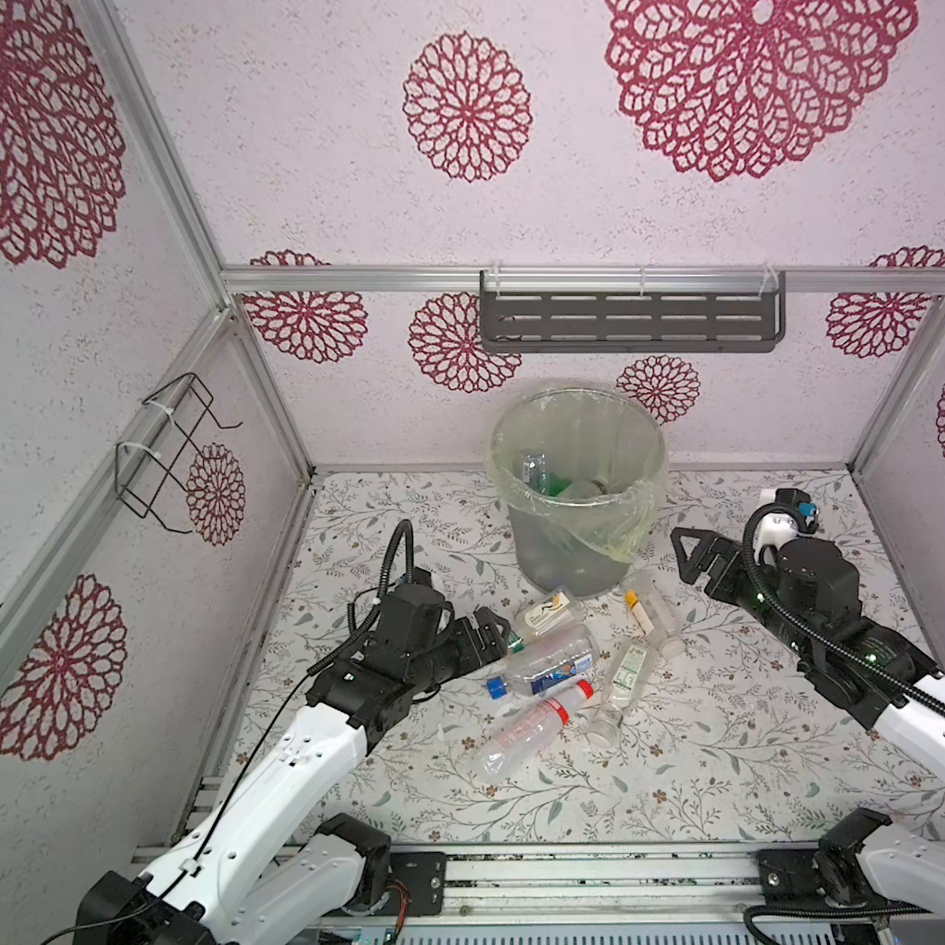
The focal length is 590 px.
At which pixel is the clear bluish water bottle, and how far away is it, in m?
(535, 466), 0.937 m
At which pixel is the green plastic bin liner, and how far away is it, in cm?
(591, 465), 105.4 cm
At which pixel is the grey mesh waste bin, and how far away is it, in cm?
(578, 469), 105.6 cm
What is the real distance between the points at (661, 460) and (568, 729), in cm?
42.9
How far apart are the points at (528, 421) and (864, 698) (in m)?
0.637
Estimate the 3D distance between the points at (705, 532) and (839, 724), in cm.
46.4
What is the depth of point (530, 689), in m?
0.883
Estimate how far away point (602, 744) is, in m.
0.839
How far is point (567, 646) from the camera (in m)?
0.968
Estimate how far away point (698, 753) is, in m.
0.864
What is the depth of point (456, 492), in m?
1.197
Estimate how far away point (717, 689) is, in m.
0.929
